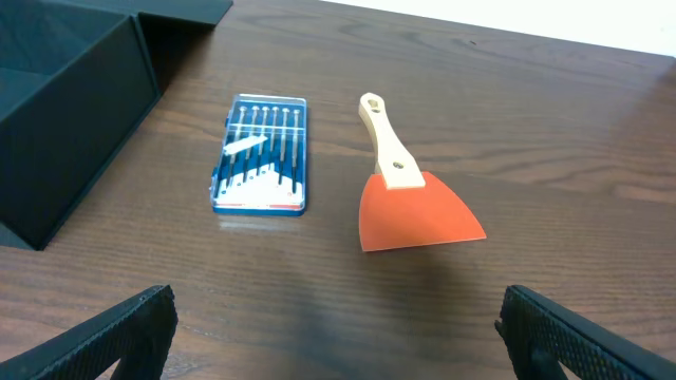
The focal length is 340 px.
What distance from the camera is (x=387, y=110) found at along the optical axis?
367 millimetres

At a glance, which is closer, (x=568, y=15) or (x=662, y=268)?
(x=662, y=268)

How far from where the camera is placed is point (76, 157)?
0.790ft

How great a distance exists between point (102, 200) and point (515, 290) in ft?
0.894

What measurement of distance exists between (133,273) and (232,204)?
7.9 cm

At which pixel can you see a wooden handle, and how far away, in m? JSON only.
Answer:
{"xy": [394, 157], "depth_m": 0.297}

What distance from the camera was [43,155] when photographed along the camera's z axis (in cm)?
21.4

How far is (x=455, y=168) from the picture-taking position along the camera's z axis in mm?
321

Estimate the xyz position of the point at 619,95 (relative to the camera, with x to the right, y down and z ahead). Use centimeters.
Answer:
(38.2, -12.5, 45.5)

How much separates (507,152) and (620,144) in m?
0.150

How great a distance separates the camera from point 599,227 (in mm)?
294

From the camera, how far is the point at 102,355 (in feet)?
0.226

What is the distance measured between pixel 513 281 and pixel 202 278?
21.9 cm

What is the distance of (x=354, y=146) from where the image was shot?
324 millimetres

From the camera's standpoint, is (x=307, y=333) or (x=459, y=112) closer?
(x=307, y=333)

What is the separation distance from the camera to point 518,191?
1.022 ft

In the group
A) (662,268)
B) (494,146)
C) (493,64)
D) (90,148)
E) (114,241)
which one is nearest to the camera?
(114,241)

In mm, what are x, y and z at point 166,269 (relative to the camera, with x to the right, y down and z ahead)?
(-110, 53, 223)
